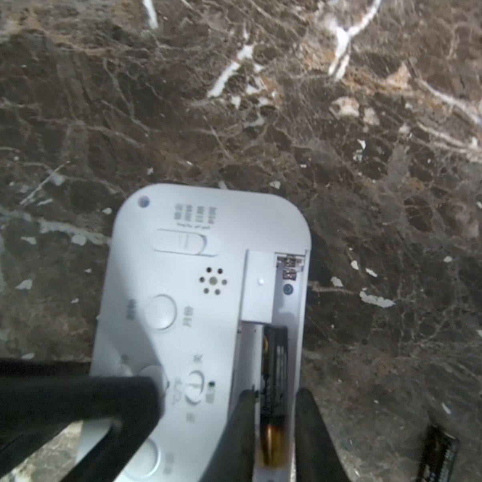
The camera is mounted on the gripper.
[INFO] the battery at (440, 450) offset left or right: 79 millimetres to the right.
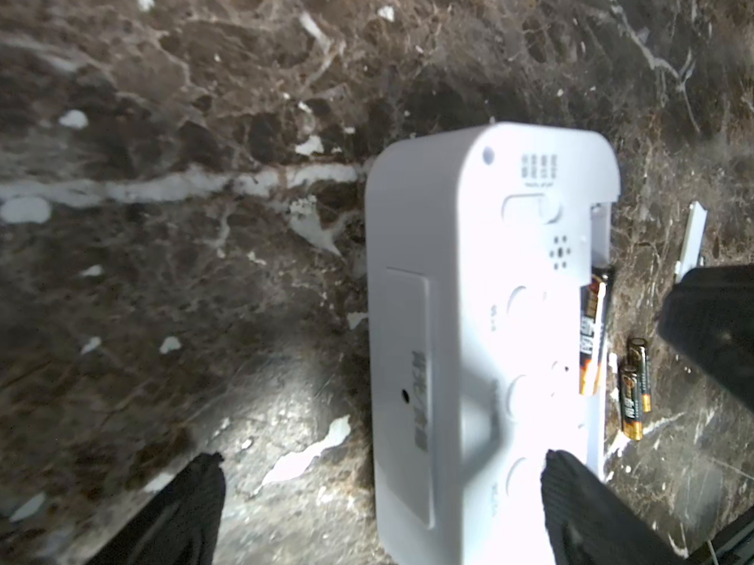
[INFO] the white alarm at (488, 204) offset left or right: 27 millimetres to the right.
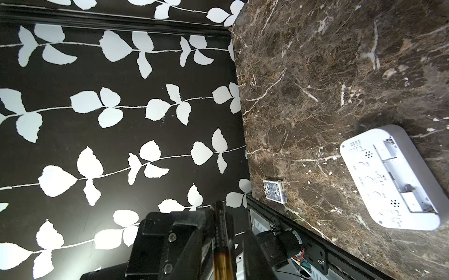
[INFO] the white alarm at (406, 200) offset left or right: 251 millimetres to the right.
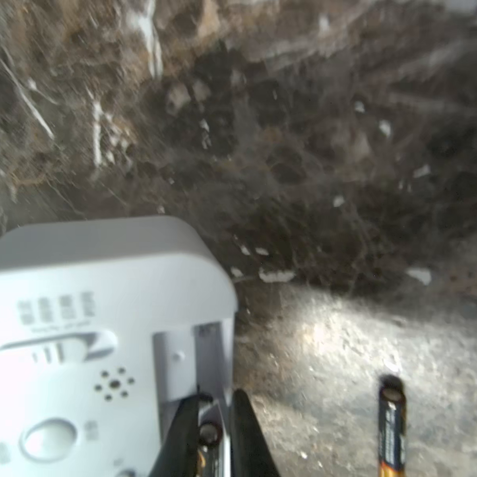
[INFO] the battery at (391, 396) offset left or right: 76 millimetres to the right.
